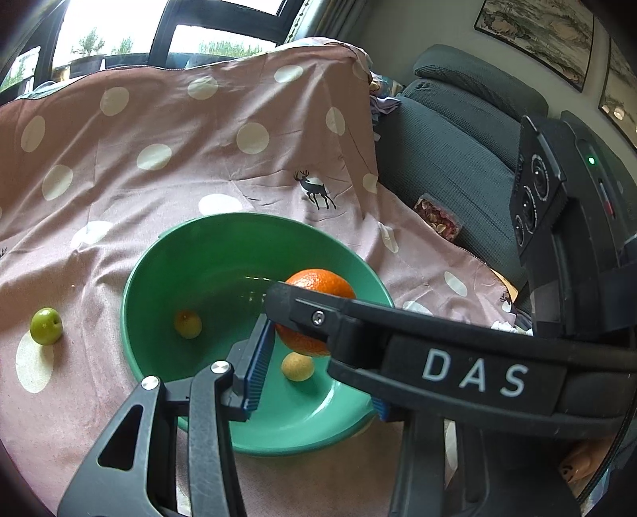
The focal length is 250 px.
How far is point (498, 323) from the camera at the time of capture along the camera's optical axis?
377 millimetres

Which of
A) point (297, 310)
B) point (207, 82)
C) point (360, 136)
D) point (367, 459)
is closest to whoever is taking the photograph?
point (297, 310)

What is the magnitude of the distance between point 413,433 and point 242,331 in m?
0.192

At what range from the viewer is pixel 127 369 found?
0.405 feet

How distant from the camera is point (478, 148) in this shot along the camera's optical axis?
0.568 meters

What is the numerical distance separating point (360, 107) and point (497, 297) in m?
0.558

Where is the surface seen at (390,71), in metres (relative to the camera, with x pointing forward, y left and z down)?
(0.869, -0.338, -0.900)

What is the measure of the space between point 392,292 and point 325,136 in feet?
1.159

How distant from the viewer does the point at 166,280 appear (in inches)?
6.88

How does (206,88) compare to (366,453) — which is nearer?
(366,453)

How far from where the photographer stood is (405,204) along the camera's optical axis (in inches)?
22.68

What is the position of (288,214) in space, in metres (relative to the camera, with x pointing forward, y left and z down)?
(0.395, 0.050, -0.075)

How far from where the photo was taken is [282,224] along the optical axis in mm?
236

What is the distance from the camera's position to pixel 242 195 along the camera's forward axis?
0.375m

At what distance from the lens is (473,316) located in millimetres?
398

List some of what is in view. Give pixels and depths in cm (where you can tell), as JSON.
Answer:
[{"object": "green fruit", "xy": [46, 326]}, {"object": "snack packet", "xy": [438, 218], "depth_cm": 51.2}, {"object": "grey sofa", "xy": [458, 131], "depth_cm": 60.0}, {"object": "pink dotted cloth", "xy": [159, 159], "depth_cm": 33.7}, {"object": "bowl", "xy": [135, 278], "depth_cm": 13.4}]

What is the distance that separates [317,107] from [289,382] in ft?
1.667

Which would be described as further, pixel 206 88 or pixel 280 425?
pixel 206 88
